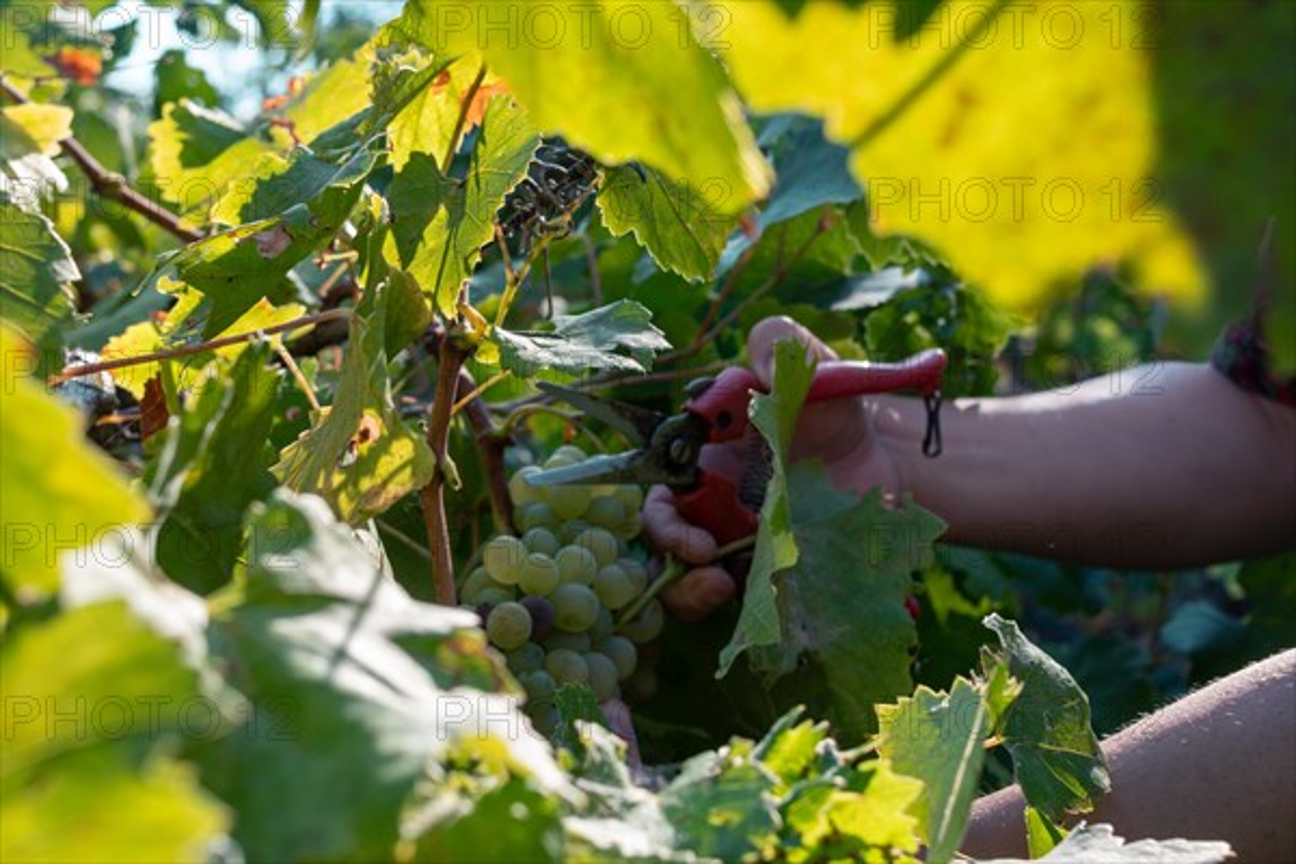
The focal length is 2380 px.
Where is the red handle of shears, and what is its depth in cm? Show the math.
Location: (733, 426)
Endpoints: (677, 495), (938, 348)
Size in pixels = √((938 − 677)² + (495 − 348)²) = 300 px
Actual size ≈ 15.1 cm
Depth = focal length × actual size / size in pixels = 2380 × 15.1 / 300 = 119.8 cm
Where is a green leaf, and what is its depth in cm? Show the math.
Location: (776, 506)
Endpoints: (724, 675), (793, 342)
Size in pixels = √((793 − 724)² + (675 − 342)²) = 340 px
Actual size ≈ 15.0 cm
Depth = focal length × actual size / size in pixels = 2380 × 15.0 / 340 = 105.0 cm
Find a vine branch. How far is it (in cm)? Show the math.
Location: (193, 348)
Endpoints: (46, 381), (348, 312)
Size in pixels = √((348 − 46)² + (381 − 312)²) = 310 px
Actual size ≈ 13.2 cm
Depth = focal length × actual size / size in pixels = 2380 × 13.2 / 310 = 101.3 cm
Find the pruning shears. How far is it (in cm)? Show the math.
Location: (722, 426)
Endpoints: (532, 482), (938, 383)
Size in pixels = √((938 − 532)² + (482 − 383)²) = 418 px
Actual size ≈ 21.0 cm
Depth = focal length × actual size / size in pixels = 2380 × 21.0 / 418 = 119.6 cm
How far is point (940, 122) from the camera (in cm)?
63.7
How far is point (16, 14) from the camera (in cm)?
141.3
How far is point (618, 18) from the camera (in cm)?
69.1
